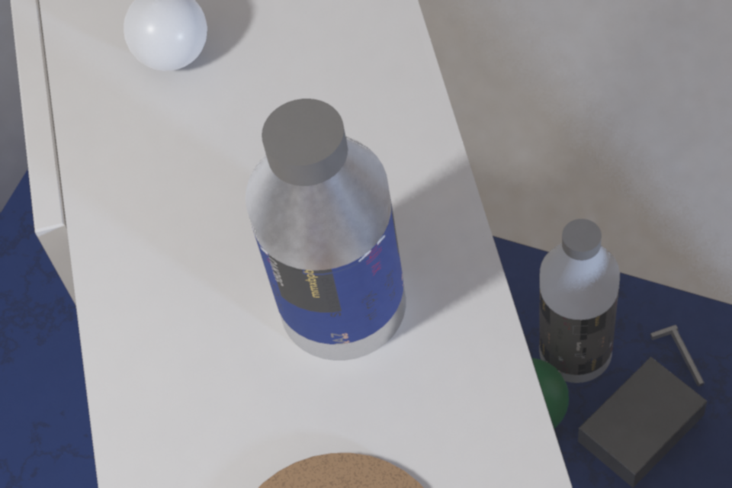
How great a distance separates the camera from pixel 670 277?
2.198m

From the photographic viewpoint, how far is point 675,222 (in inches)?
88.56

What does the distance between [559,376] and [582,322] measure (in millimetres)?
63

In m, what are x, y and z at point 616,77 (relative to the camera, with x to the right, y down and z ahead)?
(0.424, -0.282, 2.410)

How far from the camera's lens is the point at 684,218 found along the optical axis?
2.252 meters

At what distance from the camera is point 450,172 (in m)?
0.651

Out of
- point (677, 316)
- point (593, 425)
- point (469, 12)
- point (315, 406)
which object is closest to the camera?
point (315, 406)

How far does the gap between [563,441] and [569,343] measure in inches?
3.60

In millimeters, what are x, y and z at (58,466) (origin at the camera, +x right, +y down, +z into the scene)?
(-269, 194, 1245)

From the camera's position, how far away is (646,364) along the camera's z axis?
1.207 m

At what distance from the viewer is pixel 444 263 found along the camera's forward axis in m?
0.626

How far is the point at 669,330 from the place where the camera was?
1248mm

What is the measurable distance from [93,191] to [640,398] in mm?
654

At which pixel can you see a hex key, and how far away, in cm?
(682,350), 123.7 cm

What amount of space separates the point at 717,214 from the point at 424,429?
1751mm

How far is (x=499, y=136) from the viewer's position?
2.371 meters

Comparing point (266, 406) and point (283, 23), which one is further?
point (283, 23)

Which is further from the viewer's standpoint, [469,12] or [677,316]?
[469,12]
